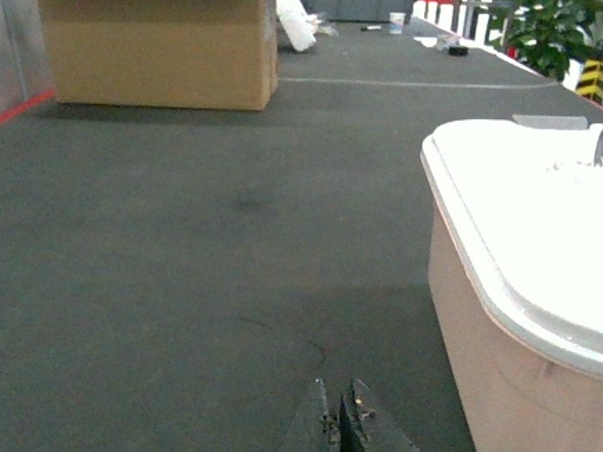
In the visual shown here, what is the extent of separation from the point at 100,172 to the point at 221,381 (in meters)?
0.529

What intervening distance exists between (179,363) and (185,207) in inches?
12.95

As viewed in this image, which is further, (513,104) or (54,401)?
(513,104)

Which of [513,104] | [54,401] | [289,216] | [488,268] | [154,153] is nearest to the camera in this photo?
[488,268]

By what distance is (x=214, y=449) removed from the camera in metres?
0.365

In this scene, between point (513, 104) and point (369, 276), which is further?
point (513, 104)

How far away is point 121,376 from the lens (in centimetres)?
42.8

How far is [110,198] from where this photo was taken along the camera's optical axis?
75.9 cm

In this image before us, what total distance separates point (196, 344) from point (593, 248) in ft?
1.021

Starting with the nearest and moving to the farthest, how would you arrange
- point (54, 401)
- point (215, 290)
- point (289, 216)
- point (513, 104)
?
point (54, 401), point (215, 290), point (289, 216), point (513, 104)

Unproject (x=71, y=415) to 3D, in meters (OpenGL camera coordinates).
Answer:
(-0.167, -0.137, -0.388)

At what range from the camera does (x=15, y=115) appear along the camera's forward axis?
1.151 meters

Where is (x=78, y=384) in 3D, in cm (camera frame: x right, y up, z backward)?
(-17.4, -12.3, -41.8)

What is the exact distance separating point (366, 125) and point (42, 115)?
661 millimetres

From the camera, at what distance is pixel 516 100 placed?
4.467ft

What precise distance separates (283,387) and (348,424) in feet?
1.153

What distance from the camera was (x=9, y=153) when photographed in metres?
0.932

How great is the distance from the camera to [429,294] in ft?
1.798

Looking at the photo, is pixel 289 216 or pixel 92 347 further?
pixel 289 216

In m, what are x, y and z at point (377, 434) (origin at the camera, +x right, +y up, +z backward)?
(0.011, -0.031, -0.080)

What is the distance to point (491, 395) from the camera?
1.029ft

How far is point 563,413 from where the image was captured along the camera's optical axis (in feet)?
0.879

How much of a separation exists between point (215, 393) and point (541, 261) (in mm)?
252
